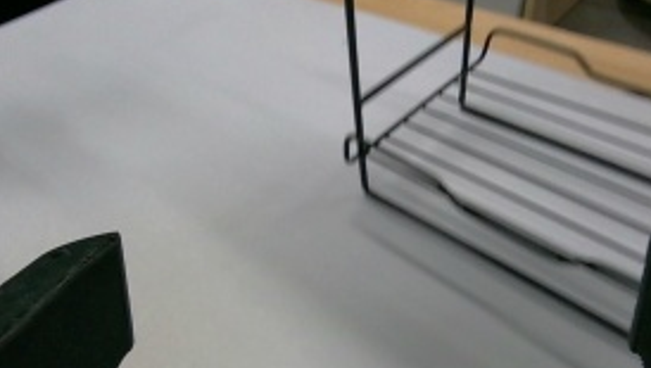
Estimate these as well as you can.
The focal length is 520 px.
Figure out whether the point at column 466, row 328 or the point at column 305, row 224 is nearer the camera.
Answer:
The point at column 466, row 328.
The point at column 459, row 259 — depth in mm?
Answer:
272 mm.
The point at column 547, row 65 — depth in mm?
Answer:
427 mm.
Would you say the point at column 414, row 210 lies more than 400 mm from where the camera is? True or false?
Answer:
False.
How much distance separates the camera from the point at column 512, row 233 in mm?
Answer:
281 mm.
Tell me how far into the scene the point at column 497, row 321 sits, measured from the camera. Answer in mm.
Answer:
242 mm.
